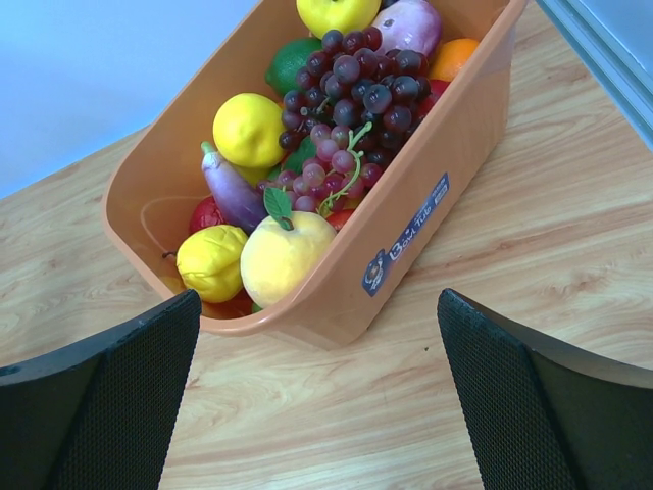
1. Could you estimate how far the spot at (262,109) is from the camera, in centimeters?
37.2
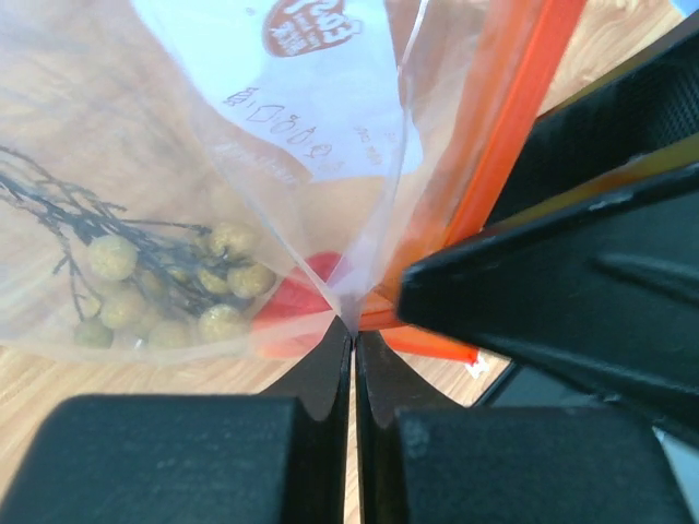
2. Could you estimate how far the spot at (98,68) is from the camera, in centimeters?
33.7
